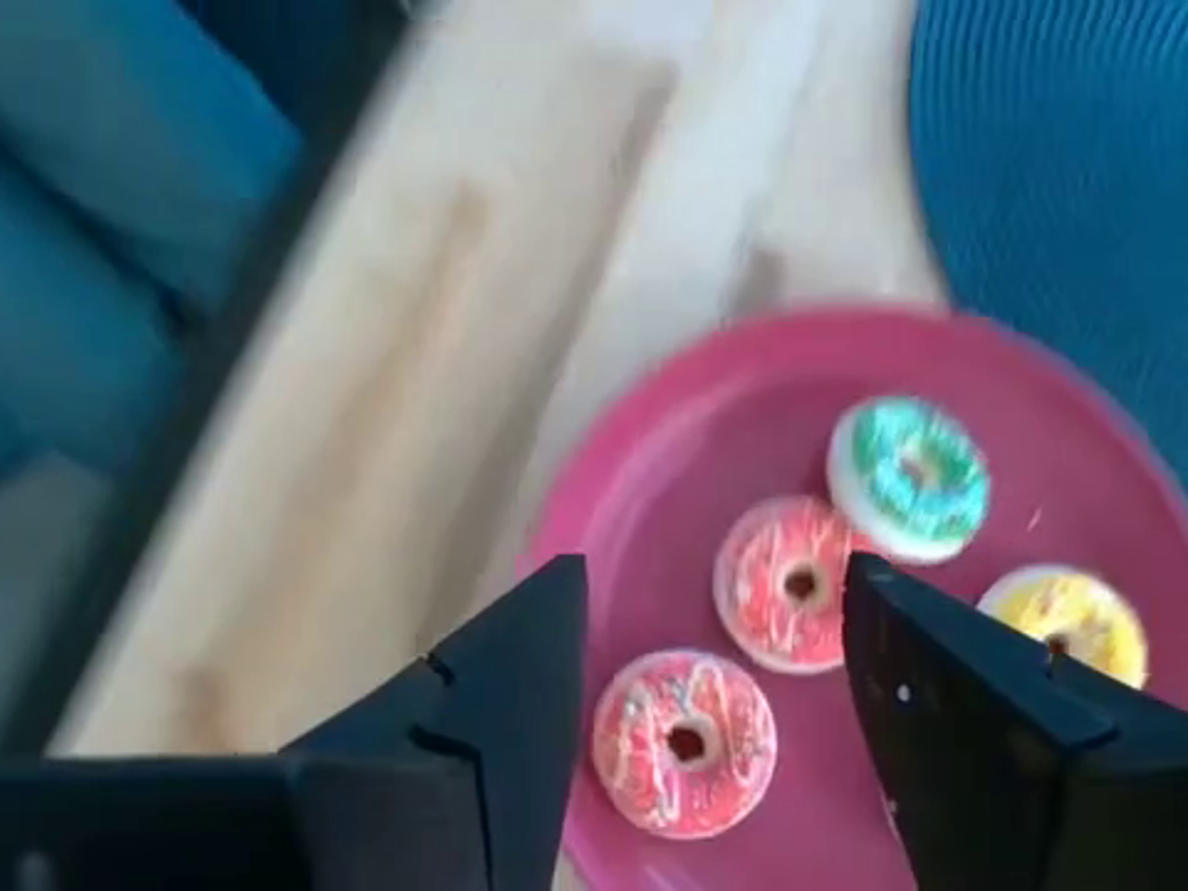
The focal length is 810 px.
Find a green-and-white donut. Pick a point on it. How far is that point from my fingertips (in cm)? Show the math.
Where the fingertips would meet: pixel (718, 586), depth ≈ 10.9 cm
Green-and-white donut: pixel (909, 478), depth ≈ 21.7 cm
Ahead = object depth - fingertip depth = 21.7 - 10.9 = 10.8 cm
Right of the fingertips ≈ 6.2 cm
Down from the fingertips ≈ -1.1 cm
Straight-line distance = sqrt(ahead^2 + right^2 + down^2) = sqrt(10.8^2 + 6.2^2 + (-1.1)^2) = 12.5 cm
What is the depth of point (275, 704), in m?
0.222
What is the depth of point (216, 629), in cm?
22.6
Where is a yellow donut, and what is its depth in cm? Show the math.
Location: (1060, 617)
Opposite edges: (1005, 577), (1146, 648)
Apparent span = sqrt((1146 - 1005)^2 + (648 - 577)^2) = 158 px
Physical span ≈ 4.1 cm
Depth = focal length * physical span / apparent span = 810 * 4.1 / 158 = 21.0 cm
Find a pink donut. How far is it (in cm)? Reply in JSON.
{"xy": [684, 728], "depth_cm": 20.4}
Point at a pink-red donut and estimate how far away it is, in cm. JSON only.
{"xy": [783, 582], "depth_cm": 21.2}
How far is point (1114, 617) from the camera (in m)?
0.216
